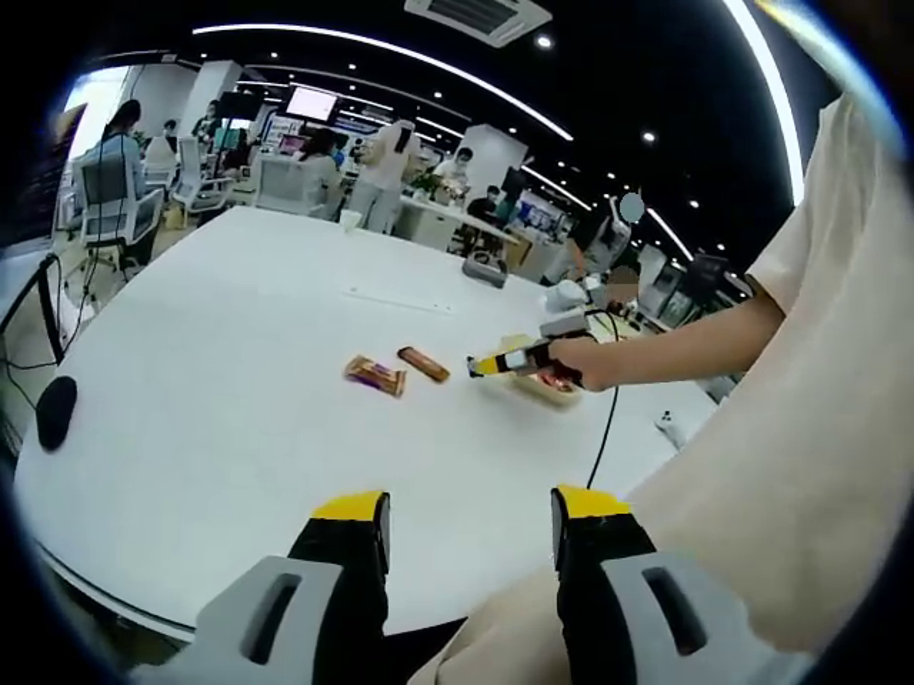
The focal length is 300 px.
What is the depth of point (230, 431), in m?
0.238
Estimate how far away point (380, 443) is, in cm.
33.1
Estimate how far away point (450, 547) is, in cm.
25.0
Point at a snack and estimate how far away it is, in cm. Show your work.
Pixel: (366, 371)
Endpoints: (347, 365), (404, 385)
Apparent span = sqrt((404 - 347)^2 + (385 - 365)^2) = 60 px
True span ≈ 8.8 cm
Depth = focal length * true span / apparent span = 300 * 8.8 / 60 = 44.0 cm
